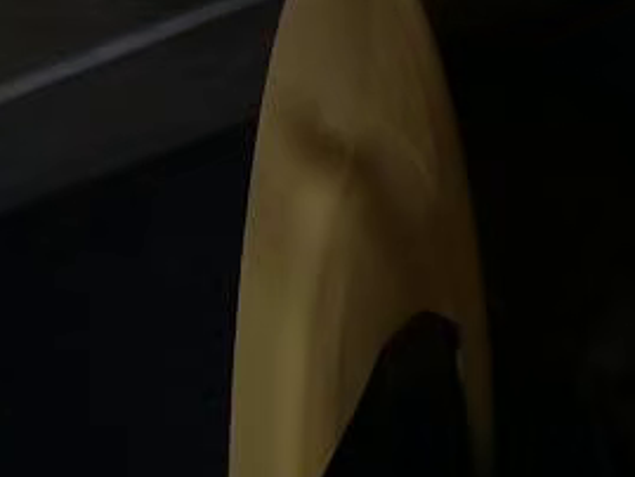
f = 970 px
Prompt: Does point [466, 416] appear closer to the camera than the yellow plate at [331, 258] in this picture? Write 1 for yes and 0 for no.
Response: 1

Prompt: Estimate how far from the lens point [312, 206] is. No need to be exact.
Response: Roughly 226 mm.

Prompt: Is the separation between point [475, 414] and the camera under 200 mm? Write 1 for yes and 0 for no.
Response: 1

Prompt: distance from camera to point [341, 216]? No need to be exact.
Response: Maybe 209 mm.

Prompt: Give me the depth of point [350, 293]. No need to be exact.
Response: 208 mm, roughly.

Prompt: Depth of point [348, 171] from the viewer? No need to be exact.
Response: I'd estimate 200 mm.

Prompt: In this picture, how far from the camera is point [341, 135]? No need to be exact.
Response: Estimated at 199 mm.

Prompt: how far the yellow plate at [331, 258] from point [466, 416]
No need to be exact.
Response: approx 134 mm

